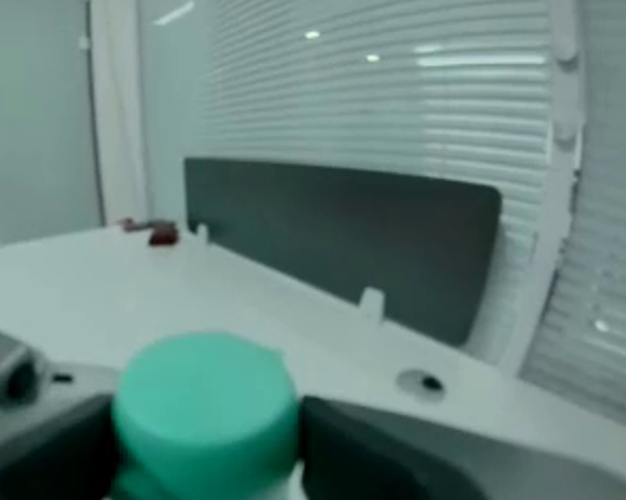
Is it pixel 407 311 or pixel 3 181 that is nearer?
pixel 407 311

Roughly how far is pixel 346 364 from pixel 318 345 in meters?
0.06

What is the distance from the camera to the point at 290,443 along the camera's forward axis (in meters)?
0.08

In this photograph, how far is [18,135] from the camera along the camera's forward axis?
130.2 cm

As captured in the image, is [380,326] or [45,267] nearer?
[380,326]

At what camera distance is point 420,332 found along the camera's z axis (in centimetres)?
53.6

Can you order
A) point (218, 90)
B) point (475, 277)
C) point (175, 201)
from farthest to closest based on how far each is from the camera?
point (175, 201)
point (218, 90)
point (475, 277)

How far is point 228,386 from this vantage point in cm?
8.2

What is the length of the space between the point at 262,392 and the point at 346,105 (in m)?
0.58

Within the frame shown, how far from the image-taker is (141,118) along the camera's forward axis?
1.10 m

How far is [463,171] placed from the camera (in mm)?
485

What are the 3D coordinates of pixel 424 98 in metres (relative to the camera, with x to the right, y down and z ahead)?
(0.184, -0.230, 0.493)

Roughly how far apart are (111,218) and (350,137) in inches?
72.93

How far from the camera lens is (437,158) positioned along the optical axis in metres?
0.51

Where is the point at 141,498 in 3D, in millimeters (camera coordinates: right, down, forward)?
(-40, 67, 63)

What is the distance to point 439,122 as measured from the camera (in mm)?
488

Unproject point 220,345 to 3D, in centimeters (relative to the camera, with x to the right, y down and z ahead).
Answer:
(-2.7, 3.0, 9.4)

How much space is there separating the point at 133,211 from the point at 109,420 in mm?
1892

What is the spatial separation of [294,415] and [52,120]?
2230 mm

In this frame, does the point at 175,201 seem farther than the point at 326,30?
Yes

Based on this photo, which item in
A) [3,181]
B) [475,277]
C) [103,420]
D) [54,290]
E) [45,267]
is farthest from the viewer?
[3,181]

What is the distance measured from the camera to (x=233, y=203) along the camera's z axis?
77.2cm

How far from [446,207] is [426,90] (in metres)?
0.18
